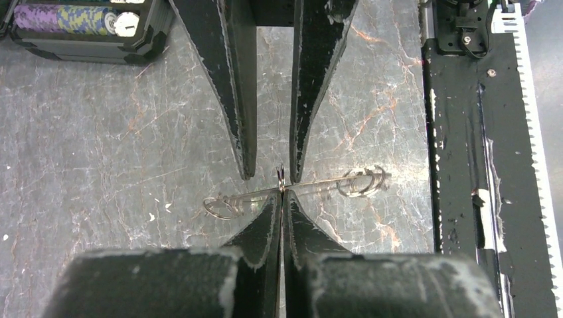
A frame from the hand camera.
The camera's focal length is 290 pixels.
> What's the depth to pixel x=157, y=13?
39.0 cm.
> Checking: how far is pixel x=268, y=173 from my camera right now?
37.2 cm.
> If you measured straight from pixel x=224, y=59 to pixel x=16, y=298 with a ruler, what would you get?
46.1 cm.
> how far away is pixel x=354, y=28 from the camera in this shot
41.3 cm.
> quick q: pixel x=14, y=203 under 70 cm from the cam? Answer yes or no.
Yes.
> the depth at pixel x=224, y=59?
10.0 cm.
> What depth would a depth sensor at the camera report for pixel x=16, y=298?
36.0 cm.
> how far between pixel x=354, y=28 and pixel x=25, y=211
52.3 cm.
